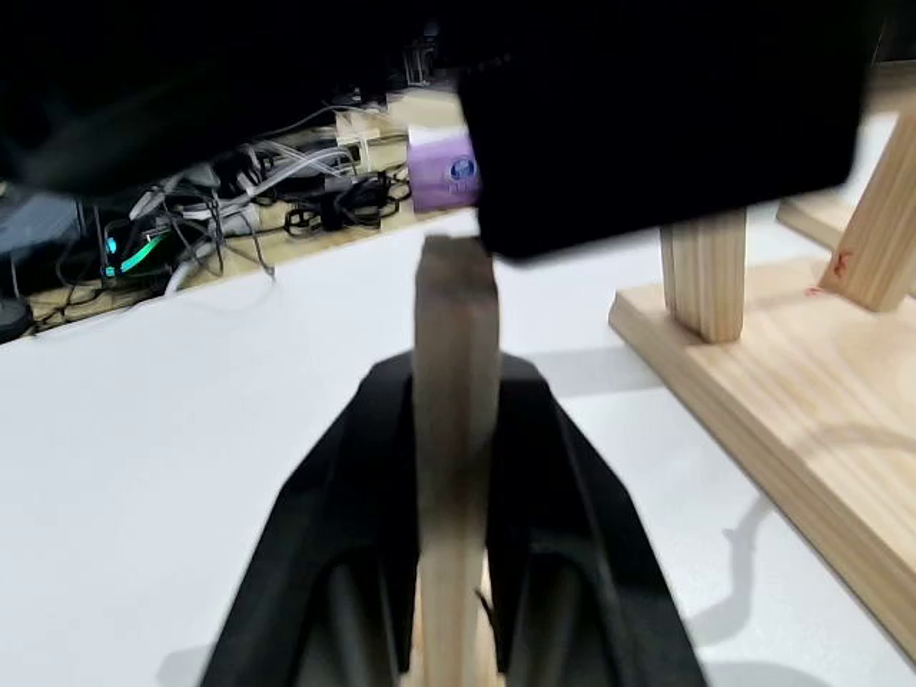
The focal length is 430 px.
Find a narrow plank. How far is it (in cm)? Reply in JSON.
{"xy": [455, 315], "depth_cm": 6.0}
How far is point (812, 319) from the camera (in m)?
0.231
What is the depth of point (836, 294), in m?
0.246
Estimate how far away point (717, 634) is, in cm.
14.1
